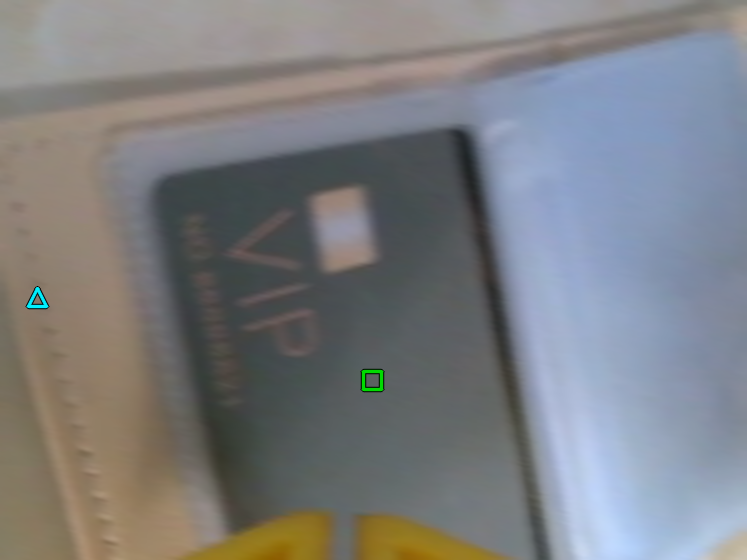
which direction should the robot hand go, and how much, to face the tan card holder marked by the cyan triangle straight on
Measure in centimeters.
3.8 centimeters left, 2.5 centimeters up
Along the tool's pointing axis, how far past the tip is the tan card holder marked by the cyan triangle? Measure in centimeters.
1.8 centimeters
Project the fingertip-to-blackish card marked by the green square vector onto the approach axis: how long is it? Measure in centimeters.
2.8 centimeters
